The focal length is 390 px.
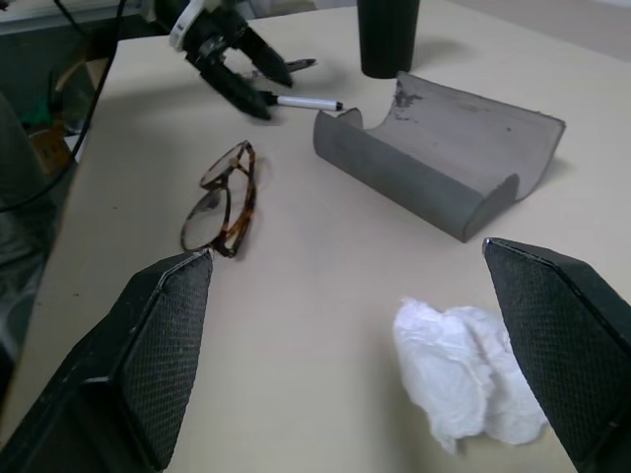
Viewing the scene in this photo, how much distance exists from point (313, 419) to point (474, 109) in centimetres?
25.9

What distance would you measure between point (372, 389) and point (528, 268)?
120 mm

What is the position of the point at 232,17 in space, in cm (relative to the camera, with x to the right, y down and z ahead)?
(-7.6, -20.6, 36.9)

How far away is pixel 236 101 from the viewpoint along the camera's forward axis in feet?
1.26

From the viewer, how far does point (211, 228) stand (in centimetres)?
27.7

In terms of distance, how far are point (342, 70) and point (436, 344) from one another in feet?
1.33

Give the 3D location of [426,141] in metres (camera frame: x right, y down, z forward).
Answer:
(0.098, -0.079, 0.335)

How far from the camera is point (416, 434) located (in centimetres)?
16.4

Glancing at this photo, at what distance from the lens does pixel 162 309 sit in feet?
0.23

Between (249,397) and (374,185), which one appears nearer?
(249,397)

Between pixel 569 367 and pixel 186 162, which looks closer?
pixel 569 367

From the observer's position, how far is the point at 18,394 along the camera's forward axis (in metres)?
0.19

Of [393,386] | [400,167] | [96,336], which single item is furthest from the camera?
[400,167]

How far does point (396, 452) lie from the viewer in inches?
6.26

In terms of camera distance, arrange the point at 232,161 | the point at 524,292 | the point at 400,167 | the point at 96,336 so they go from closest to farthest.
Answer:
the point at 96,336 < the point at 524,292 < the point at 400,167 < the point at 232,161

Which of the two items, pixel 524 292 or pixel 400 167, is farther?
pixel 400 167

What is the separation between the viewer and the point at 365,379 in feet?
0.61

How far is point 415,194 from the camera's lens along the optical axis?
266 mm

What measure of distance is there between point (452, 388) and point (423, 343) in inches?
0.86

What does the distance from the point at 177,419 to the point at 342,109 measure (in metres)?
0.38

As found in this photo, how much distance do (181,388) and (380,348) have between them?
13.8 centimetres

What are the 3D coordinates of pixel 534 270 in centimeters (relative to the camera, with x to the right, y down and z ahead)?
(4.6, 0.8, 8.0)

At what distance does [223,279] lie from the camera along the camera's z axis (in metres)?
0.24
